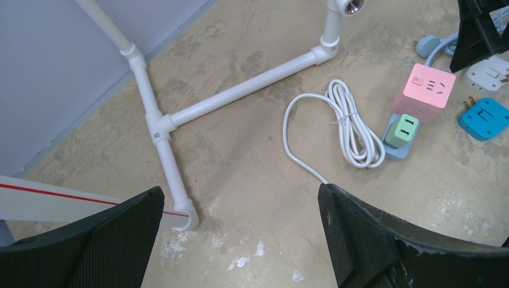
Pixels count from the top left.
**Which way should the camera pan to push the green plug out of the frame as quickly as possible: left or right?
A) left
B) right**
A

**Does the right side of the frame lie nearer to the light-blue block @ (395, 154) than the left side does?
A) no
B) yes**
B

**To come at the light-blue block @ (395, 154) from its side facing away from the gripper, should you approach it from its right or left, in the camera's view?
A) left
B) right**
B

